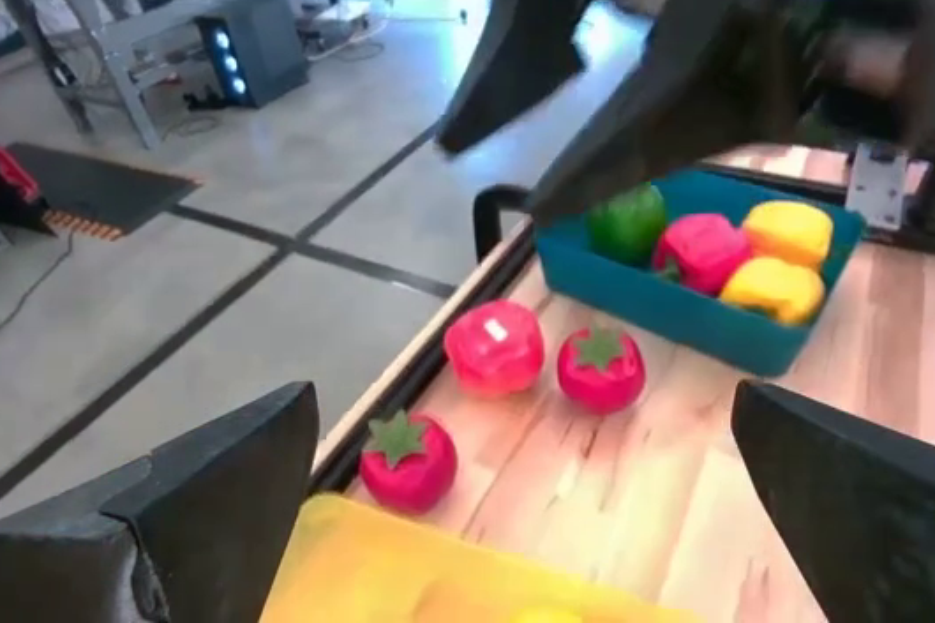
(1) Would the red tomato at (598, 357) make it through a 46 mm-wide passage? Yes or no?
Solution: No
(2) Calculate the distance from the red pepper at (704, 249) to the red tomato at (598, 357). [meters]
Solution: Roughly 0.157 m.
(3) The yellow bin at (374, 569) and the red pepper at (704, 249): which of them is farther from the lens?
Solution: The red pepper is deeper.
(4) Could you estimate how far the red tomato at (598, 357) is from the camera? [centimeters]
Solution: I'd say 42.4 cm.
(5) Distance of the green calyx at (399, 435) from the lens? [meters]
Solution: Approximately 0.387 m.
